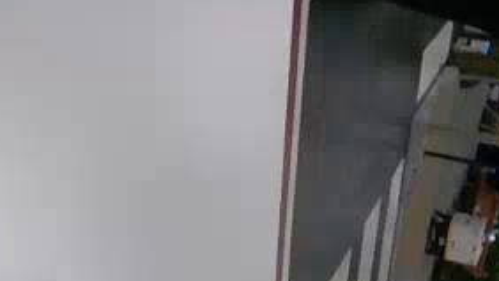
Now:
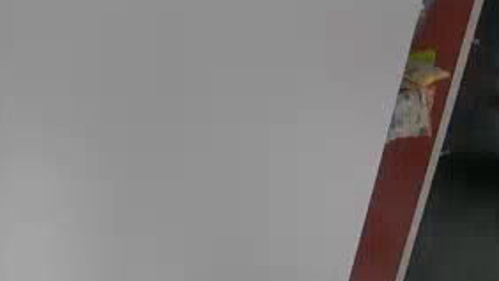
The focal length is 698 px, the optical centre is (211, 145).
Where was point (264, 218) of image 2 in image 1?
[214, 43]
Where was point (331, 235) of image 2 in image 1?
[269, 55]
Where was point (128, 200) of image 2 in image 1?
[103, 37]
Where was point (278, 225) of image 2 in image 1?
[226, 49]
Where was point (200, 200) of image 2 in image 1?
[161, 31]
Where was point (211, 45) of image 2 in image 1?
out of view
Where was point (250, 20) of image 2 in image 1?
out of view
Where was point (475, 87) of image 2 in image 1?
out of view
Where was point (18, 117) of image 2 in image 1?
out of view
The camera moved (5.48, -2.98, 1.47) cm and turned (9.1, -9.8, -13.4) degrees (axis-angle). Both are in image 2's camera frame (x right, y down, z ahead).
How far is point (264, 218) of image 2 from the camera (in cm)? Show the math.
Match in image 1: (214, 43)
Lens distortion: small
With the camera's turn undone = (214, 43) rotated by (-9.1, 9.8, 13.4) degrees = (344, 171)
Shift in x = 344 − 264 = 80 px
Pixels from centre = 344 − 211 = 133 px
Depth = (focal length × move right − pixels from centre × move ahead) ÷ shift = (698 × 5.48 − 133 × 1.47) ÷ 80 = (3825.04 − 195.51) ÷ 80 = 3629.53 ÷ 80 = 45.4 cm
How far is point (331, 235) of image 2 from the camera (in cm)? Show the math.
Match in image 1: (269, 55)
Lens distortion: small
With the camera's turn undone = (269, 55) rotated by (-9.1, 9.8, 13.4) degrees = (397, 195)
Shift in x = 397 − 331 = 66 px
Pixels from centre = 397 − 211 = 186 px
Depth = (focal length × move right − pixels from centre × move ahead) ÷ shift = (698 × 5.48 − 186 × 1.47) ÷ 66 = (3825.04 − 273.42) ÷ 66 = 3551.62 ÷ 66 = 53.8 cm
